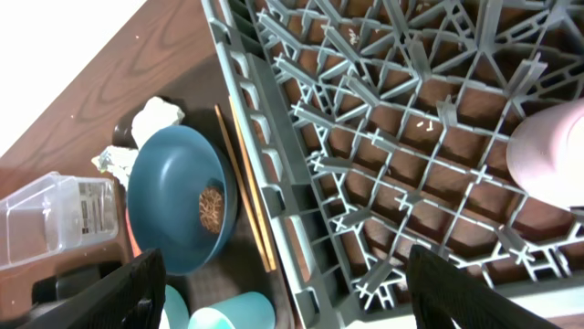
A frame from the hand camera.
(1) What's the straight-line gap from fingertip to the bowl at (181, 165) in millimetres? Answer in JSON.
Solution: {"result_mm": 403}
